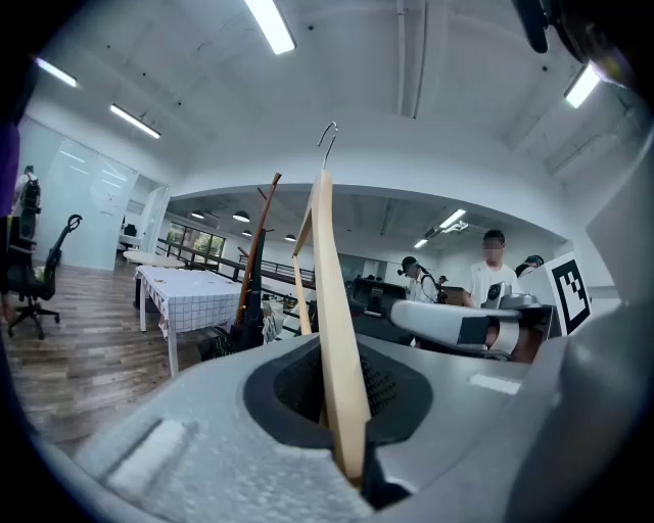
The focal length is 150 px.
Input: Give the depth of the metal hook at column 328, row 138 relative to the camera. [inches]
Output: Its depth is about 71.7 inches.
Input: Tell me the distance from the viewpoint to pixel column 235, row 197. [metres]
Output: It's roughly 4.799 metres from the lens.
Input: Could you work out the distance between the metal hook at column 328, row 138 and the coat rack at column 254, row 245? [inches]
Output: They're about 75.5 inches apart.
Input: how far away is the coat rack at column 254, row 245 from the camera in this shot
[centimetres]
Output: That's 87.1 centimetres.
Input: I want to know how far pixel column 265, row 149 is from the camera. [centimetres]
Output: The camera is 208.6 centimetres from pixel column 265, row 149.
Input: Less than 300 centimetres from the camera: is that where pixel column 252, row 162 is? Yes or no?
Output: Yes
